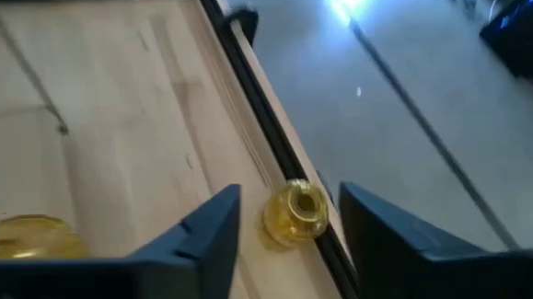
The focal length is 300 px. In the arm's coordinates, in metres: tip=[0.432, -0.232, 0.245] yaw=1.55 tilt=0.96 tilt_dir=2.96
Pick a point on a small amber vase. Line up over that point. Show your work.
Small amber vase: at (296, 208)
Where the gripper would land: (221, 289)
Gap right in the image ~ 0.059 m
Gap up in the image ~ 0.062 m
Image right, in the arm's axes = (cos(yaw), sin(yaw)) = (cos(1.55), sin(1.55)) = (0.021, 1.000)
Image up, in the arm's axes = (-sin(yaw), cos(yaw)) = (-1.000, 0.021)
Move = gap right * image right + gap up * image up = 0.059 * (0.021, 1.000) + 0.062 * (-1.000, 0.021) = (-0.061, 0.060) m
Goal = tip + move = (0.432, -0.232) + (-0.061, 0.060) = (0.371, -0.172) m
Distance to move = sqrt((-0.061)**2 + 0.060**2) = 0.086 m
Lined up before moving (within 0.02 m)? 0.086 >= 0.02, so no
